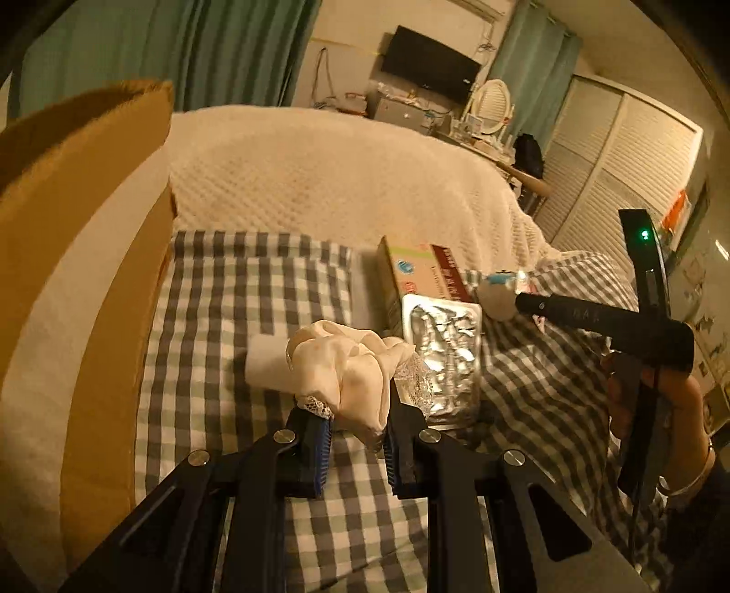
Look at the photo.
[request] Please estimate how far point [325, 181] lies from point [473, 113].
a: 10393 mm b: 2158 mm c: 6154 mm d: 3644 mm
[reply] b
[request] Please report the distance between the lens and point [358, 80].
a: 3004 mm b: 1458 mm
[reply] b
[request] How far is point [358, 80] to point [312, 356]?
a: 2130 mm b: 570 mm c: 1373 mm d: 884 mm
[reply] a
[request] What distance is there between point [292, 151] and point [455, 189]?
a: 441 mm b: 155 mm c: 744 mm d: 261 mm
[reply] d
